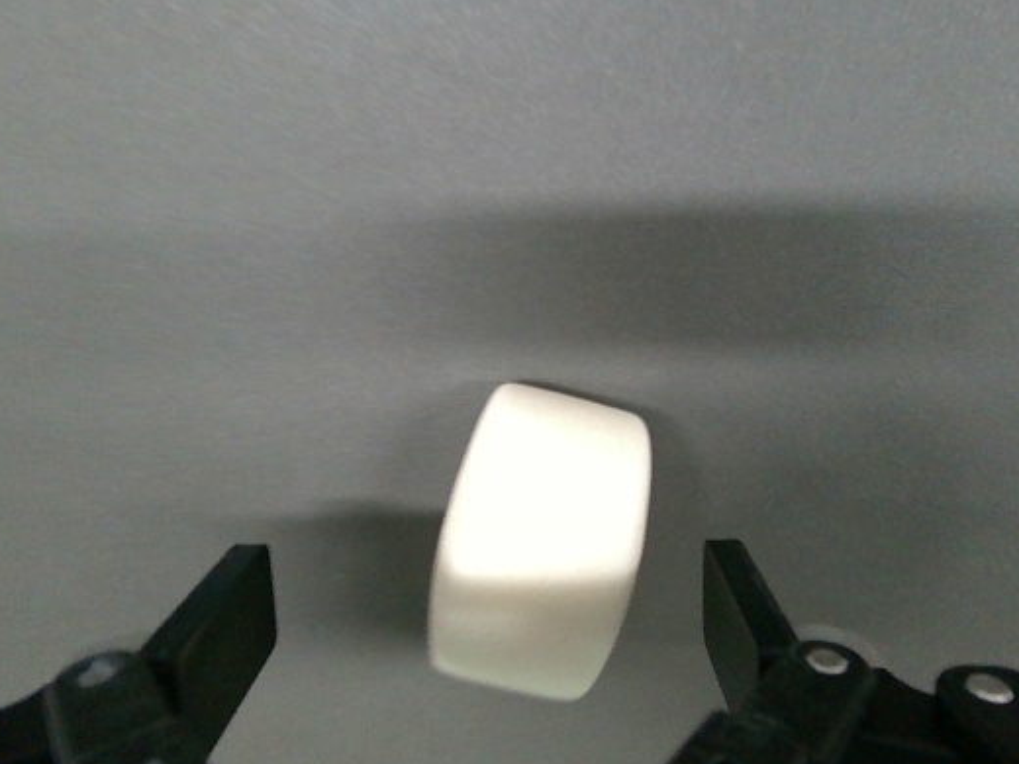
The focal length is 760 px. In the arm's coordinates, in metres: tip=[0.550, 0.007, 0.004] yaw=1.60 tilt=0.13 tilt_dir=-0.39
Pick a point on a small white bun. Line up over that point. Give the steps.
Small white bun: pixel (543, 533)
Spot straight below the gripper: (491, 593)
Error right in the image: about 0.013 m
Error up in the image: about 0.023 m
Image right, in the arm's axes = (cos(yaw), sin(yaw)) = (cos(1.60), sin(1.60)) = (-0.029, 1.000)
Image up, in the arm's axes = (-sin(yaw), cos(yaw)) = (-1.000, -0.029)
Move = error right * image right + error up * image up = 0.013 * (-0.029, 1.000) + 0.023 * (-1.000, -0.029) = (-0.023, 0.012) m
Target = tip + move = (0.550, 0.007) + (-0.023, 0.012) = (0.527, 0.019) m
Length of the move = sqrt((-0.023)^2 + 0.012^2) = 0.026 m
Lined up already (within 0.02 m)? 0.026 >= 0.02, so no
